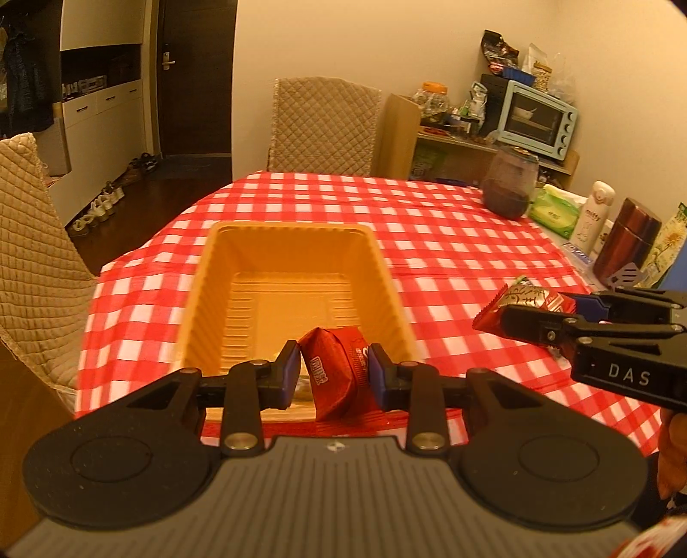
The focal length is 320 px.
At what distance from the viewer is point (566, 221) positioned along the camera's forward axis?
2.183 ft

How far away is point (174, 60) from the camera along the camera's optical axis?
230.1 centimetres

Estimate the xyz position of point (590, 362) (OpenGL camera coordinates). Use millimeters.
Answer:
(116, -42, -106)

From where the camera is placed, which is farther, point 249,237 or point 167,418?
point 249,237

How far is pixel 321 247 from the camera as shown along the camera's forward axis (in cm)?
43.2

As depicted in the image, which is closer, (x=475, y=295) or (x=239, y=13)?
(x=475, y=295)

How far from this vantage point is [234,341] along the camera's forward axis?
0.338 m

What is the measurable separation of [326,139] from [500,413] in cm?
130.5

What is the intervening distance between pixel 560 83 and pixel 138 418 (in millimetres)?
1785

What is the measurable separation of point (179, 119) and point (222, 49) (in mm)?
828

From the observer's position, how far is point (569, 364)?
348mm

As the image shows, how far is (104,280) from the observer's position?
1.287ft

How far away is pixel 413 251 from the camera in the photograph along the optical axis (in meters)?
0.524

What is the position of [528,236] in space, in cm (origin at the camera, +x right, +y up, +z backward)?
(44.3, 7.8, -63.1)

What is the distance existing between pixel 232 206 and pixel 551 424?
59.9 cm

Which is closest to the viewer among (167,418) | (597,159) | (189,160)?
(167,418)

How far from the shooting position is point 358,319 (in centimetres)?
38.7
